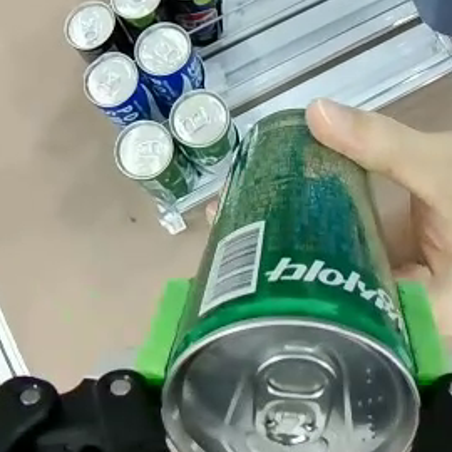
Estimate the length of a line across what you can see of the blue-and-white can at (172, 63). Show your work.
Physical size: about 4.9 cm
Endpoints: (146, 77), (195, 52)
Size in the image = sqrt((195 - 146)^2 + (77 - 52)^2) = 55 px
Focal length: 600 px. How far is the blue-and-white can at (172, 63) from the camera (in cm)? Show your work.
Distance = focal length * physical size / size in the image = 600 * 4.9 / 55 = 53.5 cm
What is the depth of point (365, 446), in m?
0.113
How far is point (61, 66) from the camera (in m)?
0.682
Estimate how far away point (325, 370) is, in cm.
10.8
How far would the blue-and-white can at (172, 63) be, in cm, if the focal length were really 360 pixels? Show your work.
Distance = focal length * physical size / size in the image = 360 * 4.9 / 55 = 32.1 cm
